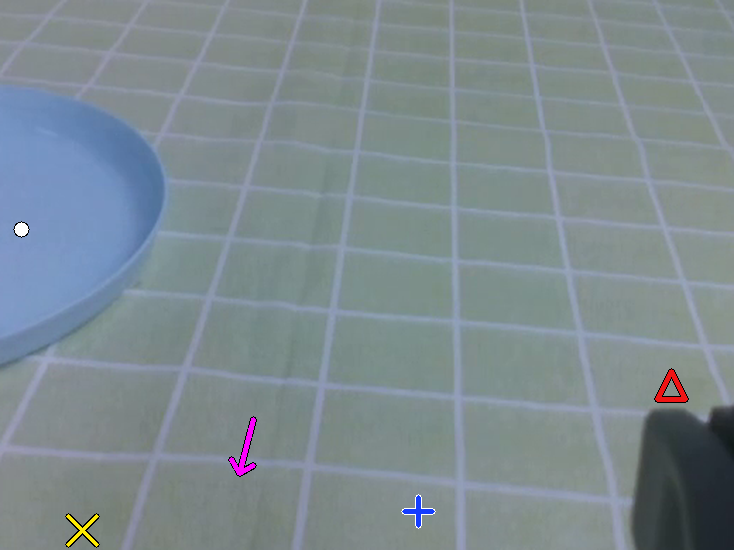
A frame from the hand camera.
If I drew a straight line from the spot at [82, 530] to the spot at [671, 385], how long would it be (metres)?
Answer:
0.225
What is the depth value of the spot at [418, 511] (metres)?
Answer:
0.282
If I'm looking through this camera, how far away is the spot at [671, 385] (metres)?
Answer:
0.339
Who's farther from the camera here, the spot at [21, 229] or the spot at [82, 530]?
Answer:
spot at [21, 229]
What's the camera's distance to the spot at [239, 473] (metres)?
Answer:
0.289
